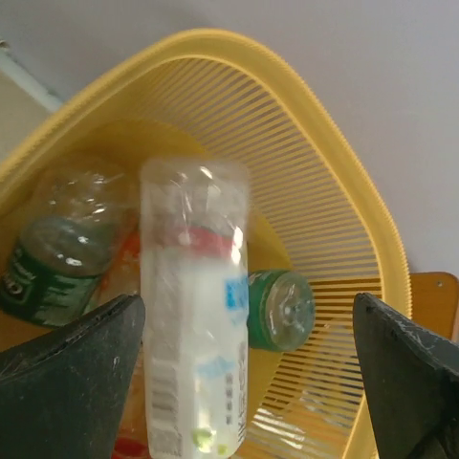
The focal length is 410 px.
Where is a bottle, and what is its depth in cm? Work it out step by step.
Position in the image: (69, 238)
Endpoints: (26, 225), (112, 258)
Size in the image = √((112 - 26)² + (258 - 225)²) = 92 px
Physical size ≈ 5.4 cm
Depth = focal length · physical size / size in the image = 410 · 5.4 / 92 = 24.1 cm
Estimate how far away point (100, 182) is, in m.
0.272
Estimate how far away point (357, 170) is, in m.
0.266
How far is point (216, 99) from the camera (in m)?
0.250
